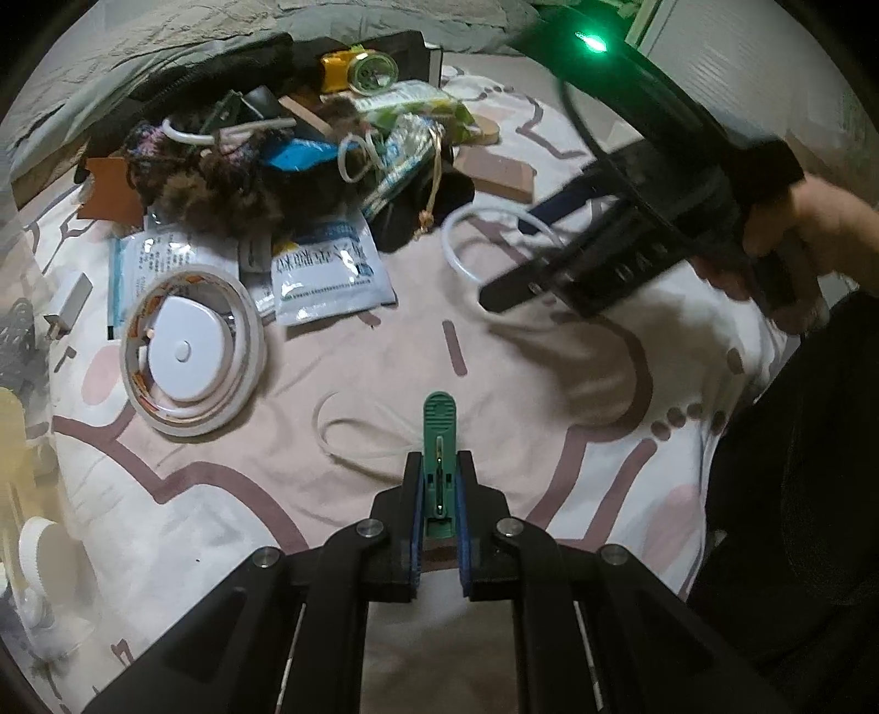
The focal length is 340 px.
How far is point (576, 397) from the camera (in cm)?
17.5
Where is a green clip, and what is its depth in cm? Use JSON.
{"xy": [440, 412], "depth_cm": 13.0}
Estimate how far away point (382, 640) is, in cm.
11.0
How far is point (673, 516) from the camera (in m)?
0.139
